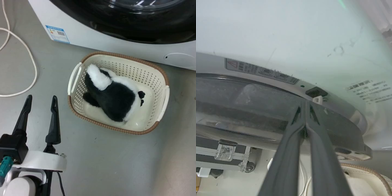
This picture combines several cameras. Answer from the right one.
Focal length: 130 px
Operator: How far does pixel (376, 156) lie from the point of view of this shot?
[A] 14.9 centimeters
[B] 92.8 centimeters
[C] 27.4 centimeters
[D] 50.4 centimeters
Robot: [D] 50.4 centimeters
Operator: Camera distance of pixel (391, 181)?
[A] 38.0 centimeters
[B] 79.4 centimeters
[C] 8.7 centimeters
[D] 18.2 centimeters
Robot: [A] 38.0 centimeters
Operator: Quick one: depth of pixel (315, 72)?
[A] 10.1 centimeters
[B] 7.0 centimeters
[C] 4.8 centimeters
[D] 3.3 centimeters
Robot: [A] 10.1 centimeters
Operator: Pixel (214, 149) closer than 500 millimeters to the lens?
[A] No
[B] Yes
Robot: [A] No
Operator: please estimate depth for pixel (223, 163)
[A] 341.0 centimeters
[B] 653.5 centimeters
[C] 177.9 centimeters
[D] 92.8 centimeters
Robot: [D] 92.8 centimeters
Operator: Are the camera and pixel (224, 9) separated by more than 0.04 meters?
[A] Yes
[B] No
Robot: [A] Yes
